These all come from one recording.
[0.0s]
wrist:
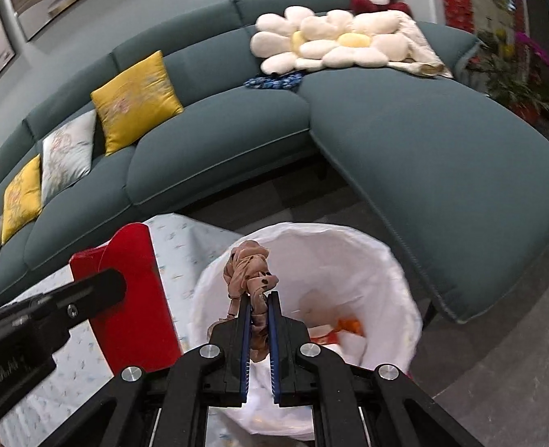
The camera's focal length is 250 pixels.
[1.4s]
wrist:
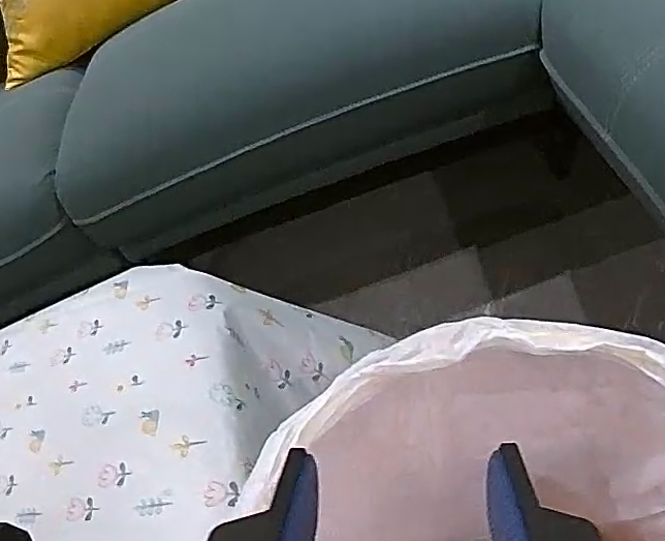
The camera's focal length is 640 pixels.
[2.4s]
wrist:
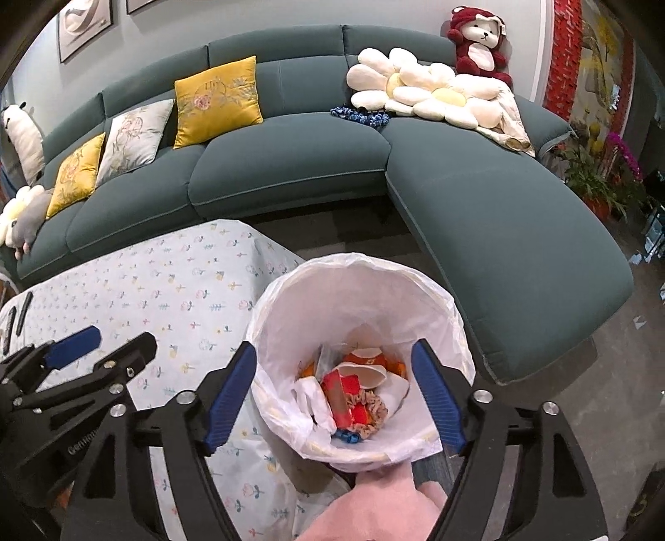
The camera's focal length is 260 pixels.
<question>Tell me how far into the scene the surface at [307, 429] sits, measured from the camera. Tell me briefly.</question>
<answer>The depth is 207 mm.</answer>
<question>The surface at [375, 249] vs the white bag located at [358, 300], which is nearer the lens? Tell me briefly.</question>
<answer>It looks like the white bag located at [358, 300] is nearer.</answer>
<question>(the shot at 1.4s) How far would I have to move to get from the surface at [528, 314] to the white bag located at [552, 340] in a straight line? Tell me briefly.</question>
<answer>Close to 609 mm.</answer>
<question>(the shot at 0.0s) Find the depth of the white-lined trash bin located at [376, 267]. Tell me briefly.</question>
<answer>Its depth is about 283 mm.</answer>
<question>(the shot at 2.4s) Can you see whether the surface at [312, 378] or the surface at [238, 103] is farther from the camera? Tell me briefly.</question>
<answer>Probably the surface at [238, 103].</answer>
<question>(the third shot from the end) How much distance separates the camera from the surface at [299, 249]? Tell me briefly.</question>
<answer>346 mm.</answer>
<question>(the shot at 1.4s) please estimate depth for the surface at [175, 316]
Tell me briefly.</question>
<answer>It's roughly 430 mm from the lens.</answer>
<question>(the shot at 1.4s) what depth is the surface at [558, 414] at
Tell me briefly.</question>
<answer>331 mm, roughly.</answer>
